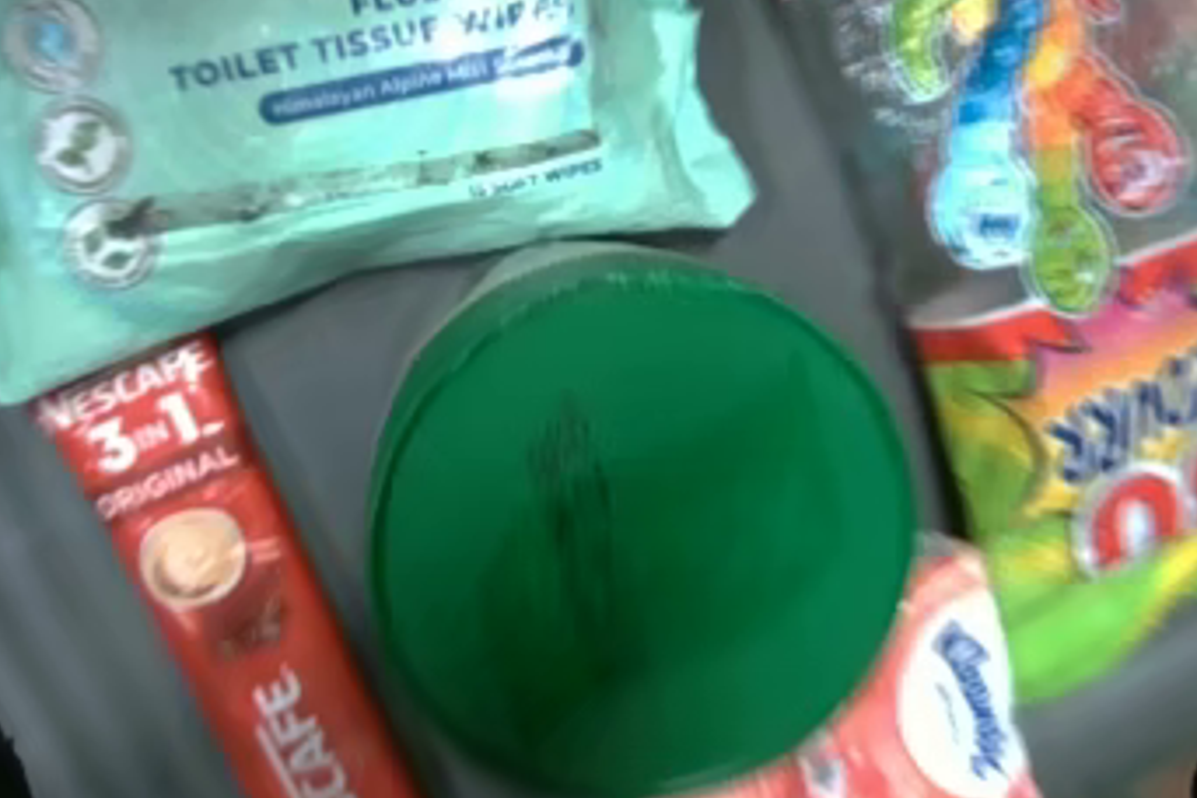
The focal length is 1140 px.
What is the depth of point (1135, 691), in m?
0.23
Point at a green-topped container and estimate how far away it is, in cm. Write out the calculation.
Pixel: (642, 477)
Endpoints: (520, 779), (745, 285)
Size in pixels = sqrt((745 - 520)^2 + (779 - 285)^2) = 543 px
Real size ≈ 6.3 cm
Depth = focal length * real size / size in pixels = 1140 * 6.3 / 543 = 13.2 cm
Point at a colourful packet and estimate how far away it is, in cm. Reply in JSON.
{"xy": [908, 778], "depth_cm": 20.1}
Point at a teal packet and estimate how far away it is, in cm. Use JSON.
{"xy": [302, 36], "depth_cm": 16.9}
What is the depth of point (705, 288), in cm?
12.6
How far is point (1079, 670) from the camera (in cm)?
22.9
